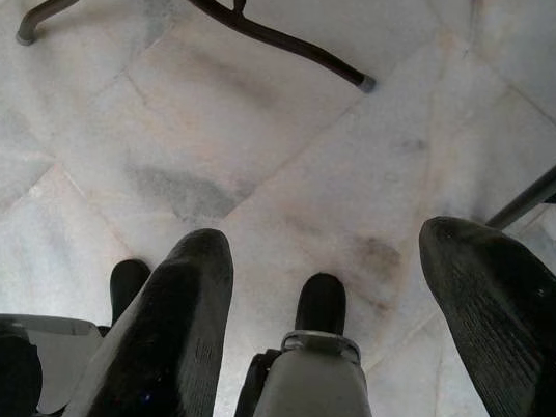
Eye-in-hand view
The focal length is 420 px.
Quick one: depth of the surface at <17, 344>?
The depth is 13.7 in.
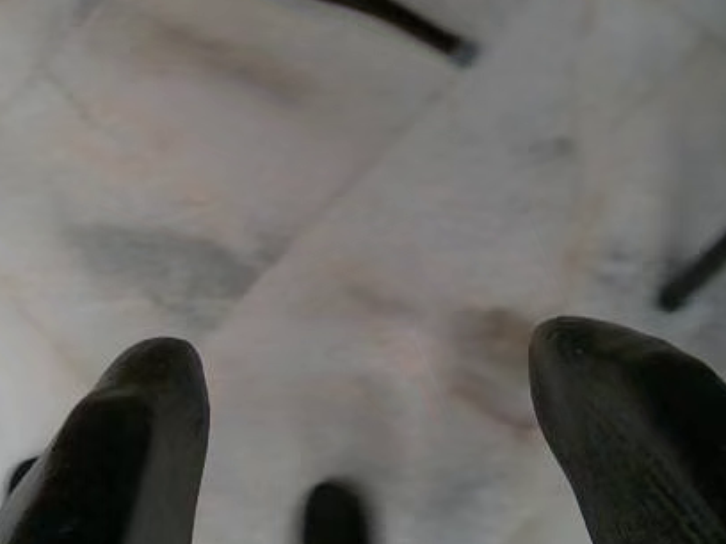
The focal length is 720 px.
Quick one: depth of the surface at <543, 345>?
The depth is 4.2 in.
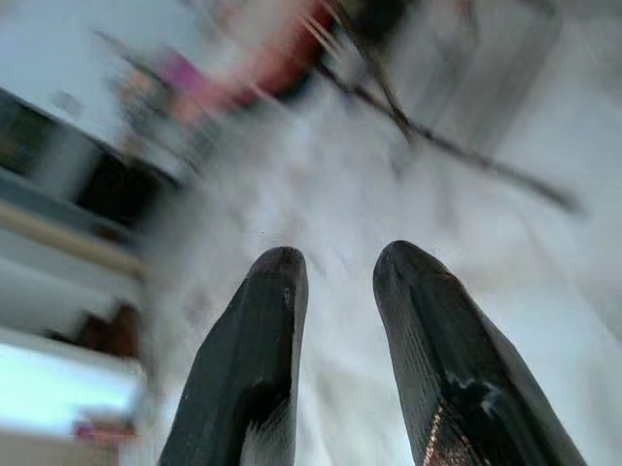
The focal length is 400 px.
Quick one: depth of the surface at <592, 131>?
The depth is 35.2 in.
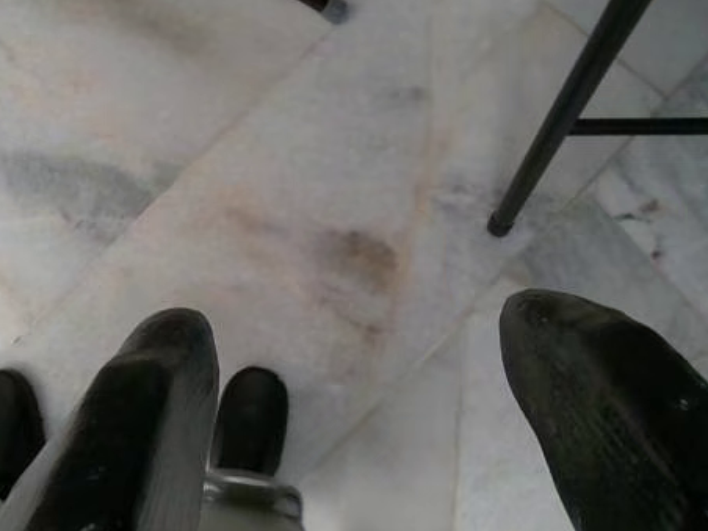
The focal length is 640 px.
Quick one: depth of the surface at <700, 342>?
The depth is 26.8 in.
